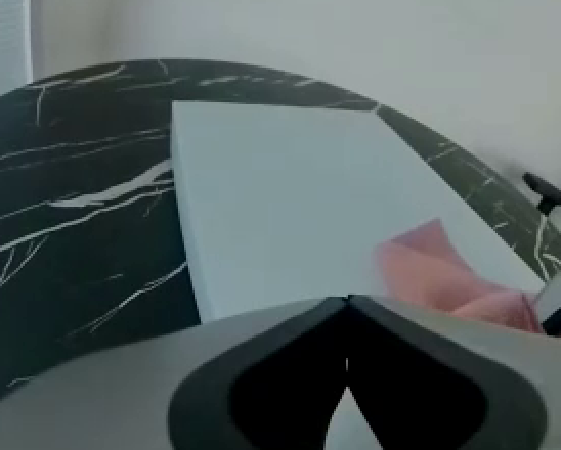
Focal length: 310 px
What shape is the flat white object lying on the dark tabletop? Rectangular
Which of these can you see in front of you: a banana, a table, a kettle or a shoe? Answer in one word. Table
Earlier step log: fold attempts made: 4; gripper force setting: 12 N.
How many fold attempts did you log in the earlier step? I logged 4 fold attempts.
Who's farther from the camera here, the point at (x=322, y=21) or the sheet located at (x=279, y=197)? Of the pair the point at (x=322, y=21) and the sheet located at (x=279, y=197), the one farther out is the point at (x=322, y=21).
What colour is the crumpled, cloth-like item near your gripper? Pink
